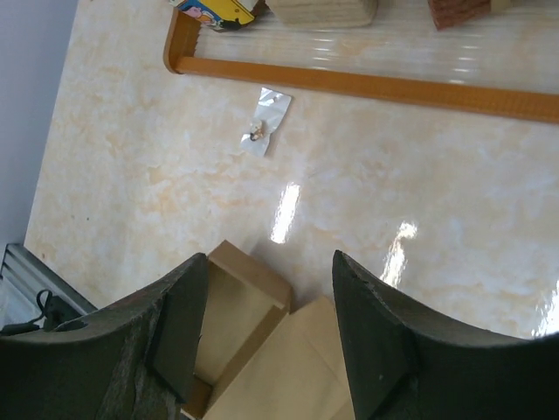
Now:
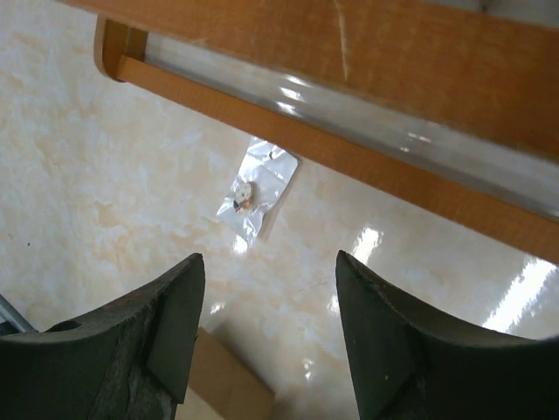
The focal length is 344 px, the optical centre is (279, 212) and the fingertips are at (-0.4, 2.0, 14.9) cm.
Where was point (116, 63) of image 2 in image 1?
[176, 61]
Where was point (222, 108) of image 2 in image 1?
[243, 73]
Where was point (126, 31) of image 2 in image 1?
[183, 42]
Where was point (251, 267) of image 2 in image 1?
[262, 180]
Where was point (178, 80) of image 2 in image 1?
[216, 61]
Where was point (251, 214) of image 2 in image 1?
[262, 140]
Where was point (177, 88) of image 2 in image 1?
[214, 68]
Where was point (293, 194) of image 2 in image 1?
[289, 120]
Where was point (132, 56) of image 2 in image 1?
[186, 55]
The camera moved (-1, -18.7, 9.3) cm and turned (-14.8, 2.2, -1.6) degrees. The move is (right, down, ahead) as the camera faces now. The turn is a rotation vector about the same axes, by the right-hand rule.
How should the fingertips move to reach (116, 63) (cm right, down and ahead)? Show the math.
Match in image 1: (176, 61)
Lens distortion: small
Without the rotation = (176, 61) rotated by (14.8, -2.2, 1.6) degrees = (149, -69)
Shift in y = -69 − 63 = -132 px
Pixels from centre = -69 − 212 = -281 px
Depth = (focal length × move down − pixels from centre × move ahead) ÷ shift = (344 × (-18.7) − (-281) × 9.3) ÷ (-132) = (-6432.8 − (-2613.3)) ÷ (-132) = -3819.5 ÷ (-132) = 28.9 cm
Right of the camera ≈ -13.9 cm
Down from the camera ≈ -12.7 cm
Offset = (right, down, depth) − fingertips = (-13.9, -12.7, 28.9) − (-0.4, 2.0, 14.9) = (-13.5, -14.7, 14.0) cm
Would the fingertips close on that exact spot? no
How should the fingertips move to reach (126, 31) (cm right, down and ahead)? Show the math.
Match in image 1: (183, 42)
Lens distortion: small
Without the rotation = (183, 42) rotated by (14.8, -2.2, 1.6) degrees = (156, -95)
Shift in y = -95 − 31 = -126 px
Pixels from centre = -95 − 212 = -307 px
Depth = (focal length × move down − pixels from centre × move ahead) ÷ shift = (344 × (-18.7) − (-307) × 9.3) ÷ (-126) = (-6432.8 − (-2855.1)) ÷ (-126) = -3577.7 ÷ (-126) = 28.4 cm
Right of the camera ≈ -12.8 cm
Down from the camera ≈ -15.3 cm
Offset = (right, down, depth) − fingertips = (-12.8, -15.3, 28.4) − (-0.4, 2.0, 14.9) = (-12.4, -17.3, 13.5) cm
Would the fingertips close on that exact spot? no
